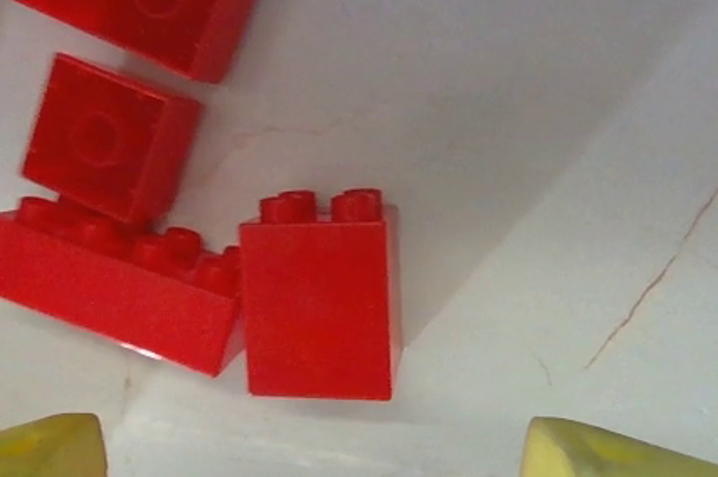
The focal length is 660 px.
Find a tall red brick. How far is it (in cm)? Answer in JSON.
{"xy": [318, 296], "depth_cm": 13.8}
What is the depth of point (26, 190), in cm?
18.6
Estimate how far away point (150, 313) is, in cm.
14.7
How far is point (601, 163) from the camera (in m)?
0.15
